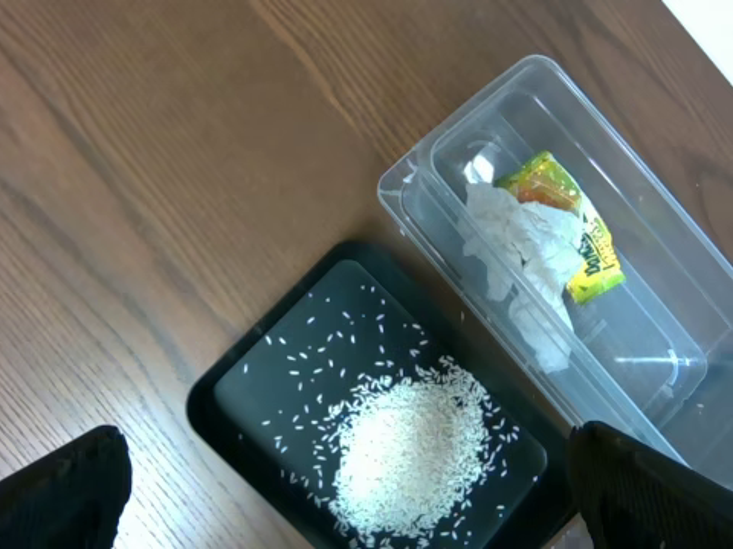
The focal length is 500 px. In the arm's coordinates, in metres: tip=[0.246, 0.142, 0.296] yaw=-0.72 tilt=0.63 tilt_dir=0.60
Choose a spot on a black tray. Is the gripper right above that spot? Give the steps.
Black tray: pixel (245, 395)
Spot straight below the gripper: (274, 374)
Gap right in the image: about -0.022 m
Gap up in the image: about -0.017 m
Image right, in the arm's axes = (cos(yaw), sin(yaw)) = (cos(-0.72), sin(-0.72)) = (0.752, -0.659)
Image up, in the arm's axes = (-sin(yaw), cos(yaw)) = (0.659, 0.752)
Move = gap right * image right + gap up * image up = -0.022 * (0.752, -0.659) + (-0.017) * (0.659, 0.752) = (-0.028, 0.002) m
New position = tip + move = (0.246, 0.142) + (-0.028, 0.002) = (0.218, 0.144) m
Length of the move = sqrt((-0.028)^2 + 0.002^2) = 0.028 m
Lined up (within 0.02 m)? 0.028 >= 0.02, so no
